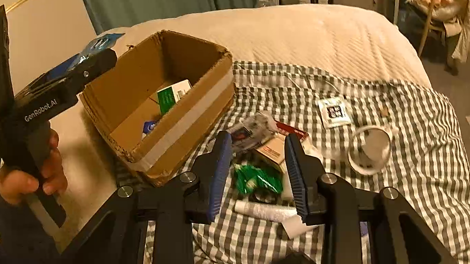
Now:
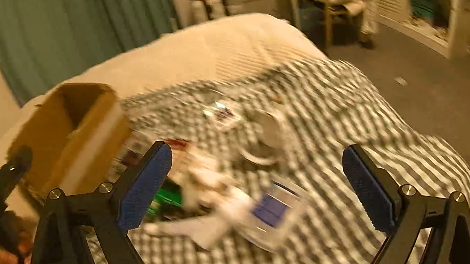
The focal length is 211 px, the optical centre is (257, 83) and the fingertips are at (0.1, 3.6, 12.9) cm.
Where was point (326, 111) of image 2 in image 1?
[423, 142]
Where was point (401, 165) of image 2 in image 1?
[458, 215]
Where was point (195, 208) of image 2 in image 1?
[289, 198]
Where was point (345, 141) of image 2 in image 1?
[428, 176]
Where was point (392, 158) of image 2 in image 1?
[455, 205]
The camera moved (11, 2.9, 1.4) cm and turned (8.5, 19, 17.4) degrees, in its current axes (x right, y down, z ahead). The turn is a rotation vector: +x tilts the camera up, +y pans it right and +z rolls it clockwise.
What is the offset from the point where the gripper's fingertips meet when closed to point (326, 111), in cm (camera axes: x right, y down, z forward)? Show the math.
Match in image 1: (423, 142)
Lens distortion: too large to triangulate
Depth by eye ~ 36.4 cm
Right of the camera ~ 12.4 cm
Down from the camera ~ 5.1 cm
Offset = (right, down, depth) - fingertips = (12.4, 5.1, 36.4) - (0.1, 3.6, 12.9) = (12.3, 1.5, 23.5) cm
Would the fingertips close on that exact spot? no
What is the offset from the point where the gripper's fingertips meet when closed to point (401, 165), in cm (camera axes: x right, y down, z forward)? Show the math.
Match in image 1: (458, 215)
Lens distortion: too large to triangulate
Depth by eye ~ 22.2 cm
Right of the camera ~ 19.6 cm
Down from the camera ~ 11.3 cm
Offset = (right, down, depth) - fingertips = (19.6, 11.3, 22.2) - (0.1, 3.6, 12.9) = (19.5, 7.7, 9.3) cm
Would the fingertips close on that exact spot? no
